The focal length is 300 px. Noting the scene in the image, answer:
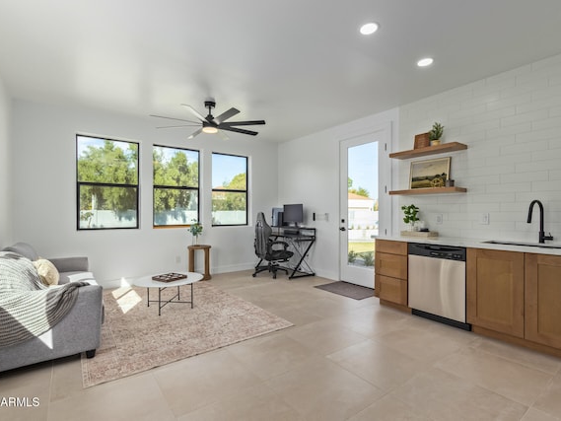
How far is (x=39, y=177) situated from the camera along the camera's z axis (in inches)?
172

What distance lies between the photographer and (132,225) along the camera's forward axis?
16.7 ft

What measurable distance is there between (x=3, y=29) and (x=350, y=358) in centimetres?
397

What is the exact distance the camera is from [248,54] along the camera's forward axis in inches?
116

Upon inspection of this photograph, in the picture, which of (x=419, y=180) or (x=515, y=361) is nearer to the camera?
(x=515, y=361)

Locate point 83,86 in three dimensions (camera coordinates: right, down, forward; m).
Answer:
(-2.38, -1.50, 3.71)

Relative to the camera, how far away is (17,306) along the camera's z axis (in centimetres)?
220

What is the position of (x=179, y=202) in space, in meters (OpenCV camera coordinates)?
(-1.82, -0.14, 5.56)

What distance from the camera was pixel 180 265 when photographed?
18.0ft

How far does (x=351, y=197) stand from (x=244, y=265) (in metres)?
2.62

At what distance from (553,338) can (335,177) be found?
139 inches

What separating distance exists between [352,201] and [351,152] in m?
0.83

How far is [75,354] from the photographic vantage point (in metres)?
2.58

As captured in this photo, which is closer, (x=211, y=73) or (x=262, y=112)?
(x=211, y=73)

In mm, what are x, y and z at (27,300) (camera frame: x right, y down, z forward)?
(-1844, 654, 2245)

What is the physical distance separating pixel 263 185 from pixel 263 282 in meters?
2.21

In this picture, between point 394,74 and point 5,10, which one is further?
point 394,74

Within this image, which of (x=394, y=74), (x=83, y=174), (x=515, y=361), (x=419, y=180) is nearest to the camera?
(x=515, y=361)

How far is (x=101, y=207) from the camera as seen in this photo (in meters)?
4.85

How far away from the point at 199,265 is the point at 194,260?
16cm

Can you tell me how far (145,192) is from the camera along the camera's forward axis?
16.9ft

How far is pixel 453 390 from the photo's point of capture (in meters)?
2.02

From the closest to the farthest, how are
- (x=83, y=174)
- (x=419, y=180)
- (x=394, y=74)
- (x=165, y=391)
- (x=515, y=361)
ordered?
(x=165, y=391) < (x=515, y=361) < (x=394, y=74) < (x=419, y=180) < (x=83, y=174)
